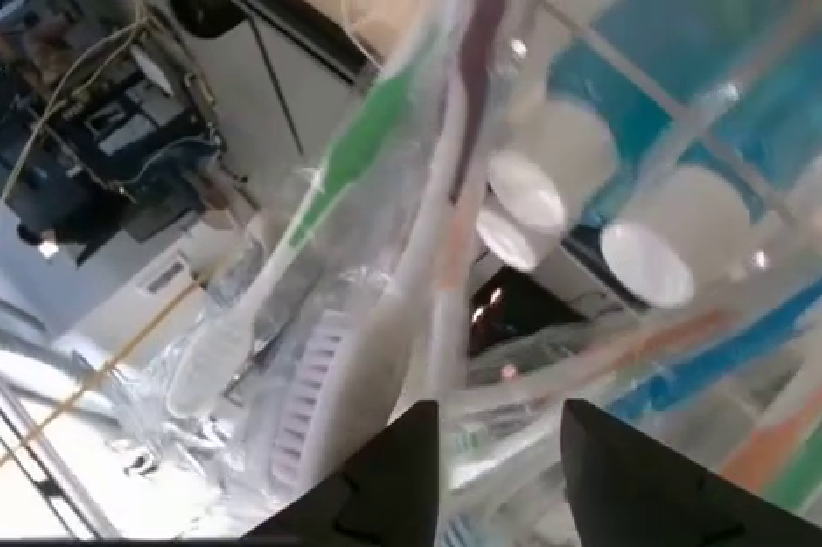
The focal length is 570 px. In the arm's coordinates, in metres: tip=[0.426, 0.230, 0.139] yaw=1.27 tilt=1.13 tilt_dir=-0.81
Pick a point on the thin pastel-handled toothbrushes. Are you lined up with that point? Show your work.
Thin pastel-handled toothbrushes: at (380, 121)
Going straight down, the gripper lands at: (628, 288)
Gap right in the image ≈ -0.074 m
Gap up in the image ≈ -0.010 m (measured in the arm's xy plane; from this camera angle, the point appears above the landing spot)
Image right, in the arm's axes = (cos(yaw), sin(yaw)) = (cos(1.27), sin(1.27)) = (0.296, 0.955)
Image up, in the arm's axes = (-sin(yaw), cos(yaw)) = (-0.955, 0.296)
Move = gap right · image right + gap up · image up = -0.074 · (0.296, 0.955) + (-0.010) · (-0.955, 0.296) = (-0.012, -0.074) m
New position = tip + move = (0.426, 0.230) + (-0.012, -0.074) = (0.414, 0.156) m
Distance to move = √((-0.012)² + (-0.074)²) = 0.075 m
Lined up (within 0.02 m)? 0.075 ≥ 0.02, so no
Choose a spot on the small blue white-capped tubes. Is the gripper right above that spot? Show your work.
Small blue white-capped tubes: at (745, 131)
Going straight down, the gripper lands at: (628, 288)
Gap right in the image ≈ -0.005 m (measured in the arm's xy plane; from this camera angle, the point appears right of the landing spot)
Gap up in the image ≈ 0.018 m
Image right, in the arm's axes = (cos(yaw), sin(yaw)) = (cos(1.27), sin(1.27)) = (0.296, 0.955)
Image up, in the arm's axes = (-sin(yaw), cos(yaw)) = (-0.955, 0.296)
Move = gap right · image right + gap up · image up = -0.005 · (0.296, 0.955) + 0.018 · (-0.955, 0.296) = (-0.019, 0.001) m
New position = tip + move = (0.426, 0.230) + (-0.019, 0.001) = (0.407, 0.231) m
Distance to move = √((-0.019)² + 0.001²) = 0.019 m
Lined up (within 0.02 m)? 0.019 < 0.02, so yes
